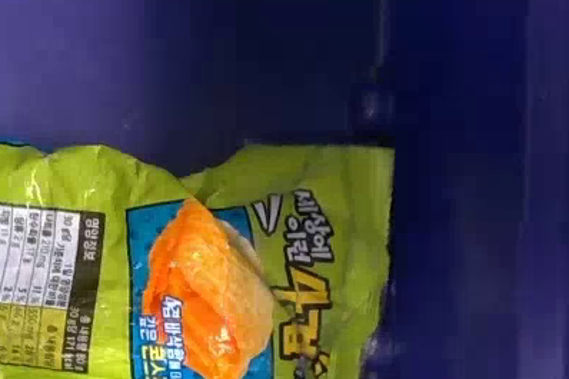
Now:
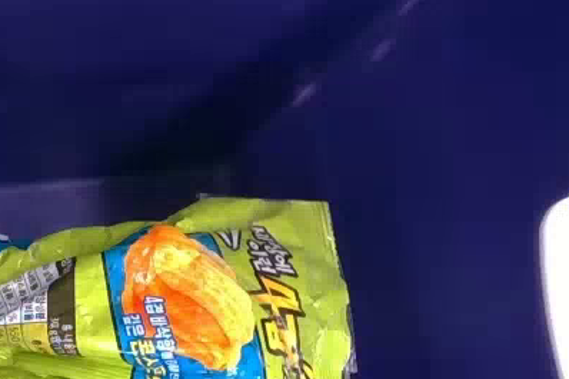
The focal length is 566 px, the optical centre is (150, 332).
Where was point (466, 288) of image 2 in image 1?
out of view
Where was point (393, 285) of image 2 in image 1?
[502, 118]
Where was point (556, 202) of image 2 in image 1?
out of view
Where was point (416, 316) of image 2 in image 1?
[531, 169]
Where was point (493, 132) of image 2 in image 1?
out of view
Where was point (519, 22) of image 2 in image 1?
out of view
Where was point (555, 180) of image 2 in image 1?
out of view
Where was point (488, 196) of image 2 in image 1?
out of view
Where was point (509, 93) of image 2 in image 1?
out of view
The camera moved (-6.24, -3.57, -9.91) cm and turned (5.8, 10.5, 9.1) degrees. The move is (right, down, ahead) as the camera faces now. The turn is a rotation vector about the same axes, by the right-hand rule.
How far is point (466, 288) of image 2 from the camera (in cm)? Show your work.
In image 1: out of view, so can't triangulate
Depth ≈ 25.1 cm
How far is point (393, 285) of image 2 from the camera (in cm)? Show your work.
In image 1: (502, 118)
Lens distortion: small
Corrected for the turn = (502, 118) rotated by (-5.8, -10.5, -9.1) degrees = (334, 157)
Parallax in y = 157 - 285 = -128 px
Pixels from centre = 157 - 332 = -175 px
Depth = (focal length · move down - pixels from centre · move ahead) / parallax = (566 · (-3.57) - (-175) · (-9.91)) / (-128) = (-2020.62 - 1734.25) / (-128) = -3754.87 / (-128) = 29.3 cm
